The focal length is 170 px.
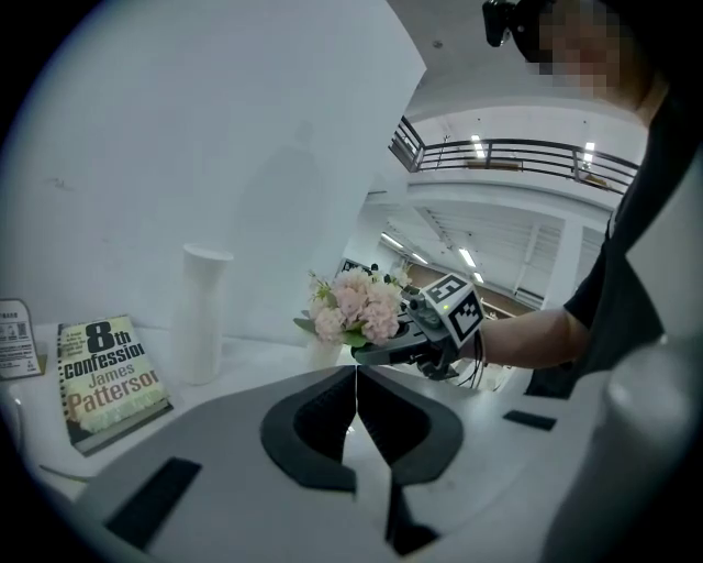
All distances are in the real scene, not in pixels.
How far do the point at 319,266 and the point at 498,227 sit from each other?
10.789 feet

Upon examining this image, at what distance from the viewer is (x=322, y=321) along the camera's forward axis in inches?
6.96

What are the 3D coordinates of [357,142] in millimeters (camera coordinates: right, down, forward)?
(17, -411, 397)

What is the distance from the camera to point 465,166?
6.942 feet

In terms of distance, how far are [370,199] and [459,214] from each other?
1845 millimetres

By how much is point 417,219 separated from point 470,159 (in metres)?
1.580

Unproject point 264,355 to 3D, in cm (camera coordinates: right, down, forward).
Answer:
(-22.5, 18.8, 37.6)

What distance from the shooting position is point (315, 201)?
40.0 centimetres

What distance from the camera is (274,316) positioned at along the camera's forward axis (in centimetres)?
43.5

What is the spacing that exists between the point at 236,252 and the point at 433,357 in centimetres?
44.0

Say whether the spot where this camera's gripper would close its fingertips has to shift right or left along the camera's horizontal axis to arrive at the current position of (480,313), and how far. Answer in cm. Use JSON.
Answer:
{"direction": "right", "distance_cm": 17.1}

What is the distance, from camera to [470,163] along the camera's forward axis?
2.037 meters

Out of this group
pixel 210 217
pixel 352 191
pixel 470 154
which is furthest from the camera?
pixel 470 154

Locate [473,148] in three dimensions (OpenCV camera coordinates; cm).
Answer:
(210.4, -230.4, 197.7)

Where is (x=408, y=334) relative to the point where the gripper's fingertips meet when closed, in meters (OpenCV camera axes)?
(0.072, 0.021, 0.112)

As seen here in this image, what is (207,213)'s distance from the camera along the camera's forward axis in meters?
0.265

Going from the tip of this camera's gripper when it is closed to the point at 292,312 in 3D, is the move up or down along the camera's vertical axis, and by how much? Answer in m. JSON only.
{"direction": "down", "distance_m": 0.036}

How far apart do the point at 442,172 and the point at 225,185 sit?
288.5 centimetres

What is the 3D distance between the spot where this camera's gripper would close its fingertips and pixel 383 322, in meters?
0.062

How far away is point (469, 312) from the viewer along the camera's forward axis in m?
0.189

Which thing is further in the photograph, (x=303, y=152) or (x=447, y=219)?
(x=447, y=219)

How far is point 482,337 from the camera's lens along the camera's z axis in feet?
0.745

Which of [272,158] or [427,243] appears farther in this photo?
[427,243]

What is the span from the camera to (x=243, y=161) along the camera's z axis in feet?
0.880

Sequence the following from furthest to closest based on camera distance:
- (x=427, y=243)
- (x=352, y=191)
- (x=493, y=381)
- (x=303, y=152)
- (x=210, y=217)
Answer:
(x=427, y=243)
(x=493, y=381)
(x=352, y=191)
(x=303, y=152)
(x=210, y=217)

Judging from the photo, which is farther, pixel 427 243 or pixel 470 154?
pixel 427 243

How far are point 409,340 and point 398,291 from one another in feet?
0.247
